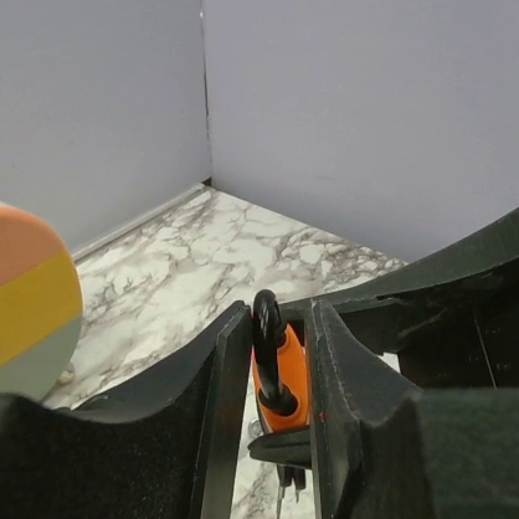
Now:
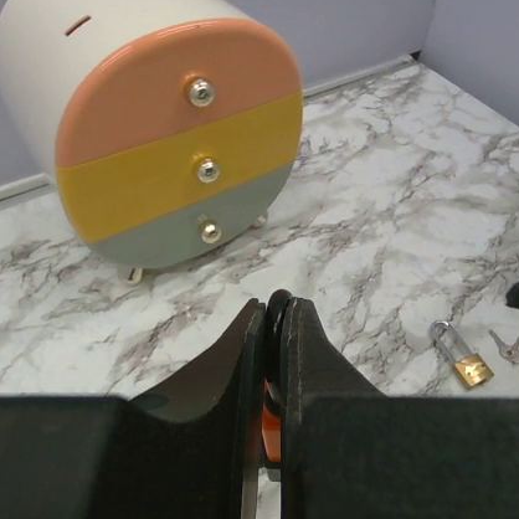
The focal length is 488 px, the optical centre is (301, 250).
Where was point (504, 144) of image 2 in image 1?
[293, 241]
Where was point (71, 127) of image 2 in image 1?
out of view
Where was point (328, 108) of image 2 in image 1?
[129, 249]
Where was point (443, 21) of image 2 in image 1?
[221, 151]
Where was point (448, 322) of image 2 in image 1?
hidden
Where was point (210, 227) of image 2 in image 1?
hidden
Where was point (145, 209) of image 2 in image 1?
out of view
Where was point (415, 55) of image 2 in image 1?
[206, 182]
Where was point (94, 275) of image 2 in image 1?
out of view
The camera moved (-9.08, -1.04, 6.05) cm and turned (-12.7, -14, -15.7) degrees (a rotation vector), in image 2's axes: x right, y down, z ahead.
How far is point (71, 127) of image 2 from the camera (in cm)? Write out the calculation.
In image 1: out of view, so can't triangulate
Estimated depth ≈ 32.9 cm
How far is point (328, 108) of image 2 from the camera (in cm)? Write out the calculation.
In image 1: (129, 249)
Lens distortion: small
Without the rotation = (129, 249) rotated by (12.7, 14, 15.7) degrees = (271, 113)
Shift in x = 271 - 328 = -57 px
Pixels from centre = 271 - 301 = -30 px
Depth = (focal length × move right - pixels from centre × move ahead) / shift = (488 × (-9.08) - (-30) × 6.05) / (-57) = (-4431.04 - (-181.5)) / (-57) = -4249.54 / (-57) = 74.6 cm
